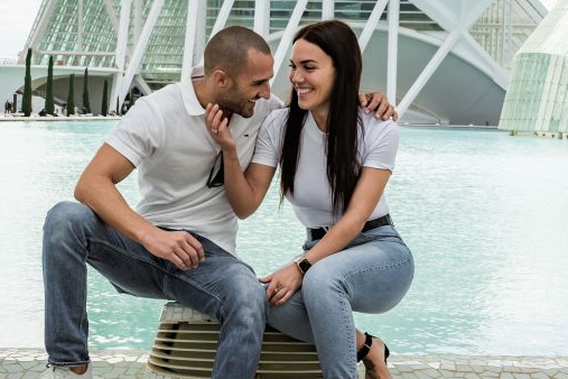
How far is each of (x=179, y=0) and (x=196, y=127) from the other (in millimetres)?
61146

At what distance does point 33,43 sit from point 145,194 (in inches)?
2508

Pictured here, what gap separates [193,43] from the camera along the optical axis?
57836mm

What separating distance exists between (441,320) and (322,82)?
2.66 meters

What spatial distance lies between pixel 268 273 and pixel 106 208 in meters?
4.00

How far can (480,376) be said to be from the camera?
338cm

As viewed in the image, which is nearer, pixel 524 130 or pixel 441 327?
pixel 441 327

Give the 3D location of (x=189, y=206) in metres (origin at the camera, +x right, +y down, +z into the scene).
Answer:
(-0.29, 0.05, 3.36)

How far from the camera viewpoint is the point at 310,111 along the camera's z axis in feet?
11.2

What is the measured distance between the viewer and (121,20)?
2306 inches

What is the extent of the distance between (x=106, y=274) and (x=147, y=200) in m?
0.26

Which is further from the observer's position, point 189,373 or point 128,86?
point 128,86

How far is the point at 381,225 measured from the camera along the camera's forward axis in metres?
3.52

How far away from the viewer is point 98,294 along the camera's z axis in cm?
628

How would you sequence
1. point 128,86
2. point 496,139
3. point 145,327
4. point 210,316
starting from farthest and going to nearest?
point 128,86 → point 496,139 → point 145,327 → point 210,316

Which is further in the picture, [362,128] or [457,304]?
[457,304]

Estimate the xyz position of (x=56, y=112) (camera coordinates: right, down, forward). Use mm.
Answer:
(-11767, -3983, 57059)

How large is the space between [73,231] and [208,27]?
59.7 metres

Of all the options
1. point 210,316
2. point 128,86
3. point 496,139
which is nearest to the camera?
point 210,316

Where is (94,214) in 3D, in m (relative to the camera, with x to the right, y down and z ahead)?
(-0.54, 0.07, 3.15)

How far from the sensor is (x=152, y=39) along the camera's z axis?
62.3 metres

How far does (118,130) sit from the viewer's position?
3241 mm

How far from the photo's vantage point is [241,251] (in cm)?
785
